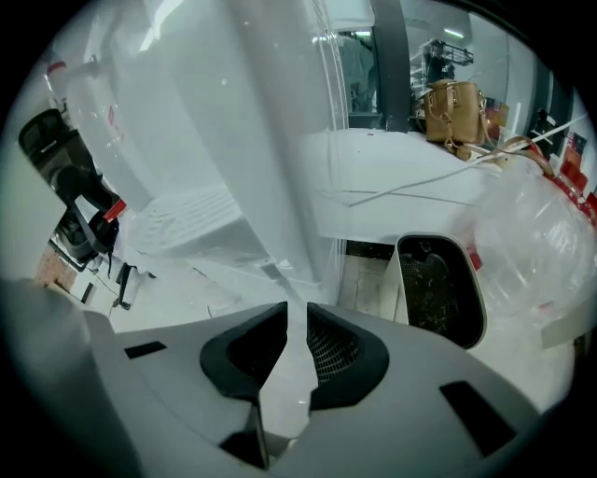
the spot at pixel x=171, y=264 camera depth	0.738 m
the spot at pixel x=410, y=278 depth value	0.287 m
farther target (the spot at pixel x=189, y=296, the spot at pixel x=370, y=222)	The spot at pixel x=189, y=296
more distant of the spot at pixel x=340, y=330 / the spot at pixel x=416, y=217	The spot at pixel x=416, y=217
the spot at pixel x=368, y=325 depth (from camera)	0.069 m
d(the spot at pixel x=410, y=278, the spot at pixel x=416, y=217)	0.162 m
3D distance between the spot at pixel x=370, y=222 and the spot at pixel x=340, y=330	0.377 m
